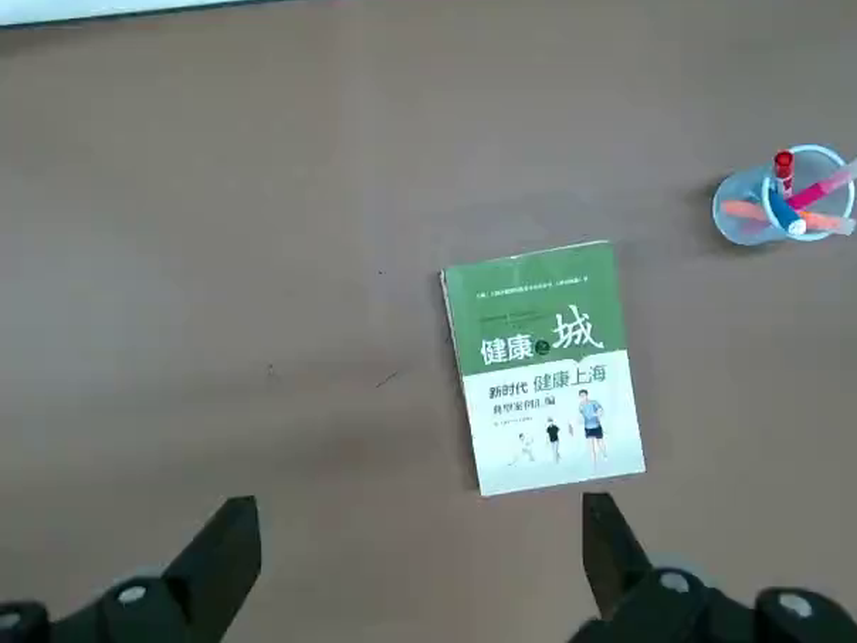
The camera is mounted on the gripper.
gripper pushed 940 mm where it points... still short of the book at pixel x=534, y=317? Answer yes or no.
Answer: no
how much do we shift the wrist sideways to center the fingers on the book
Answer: right: 87 mm
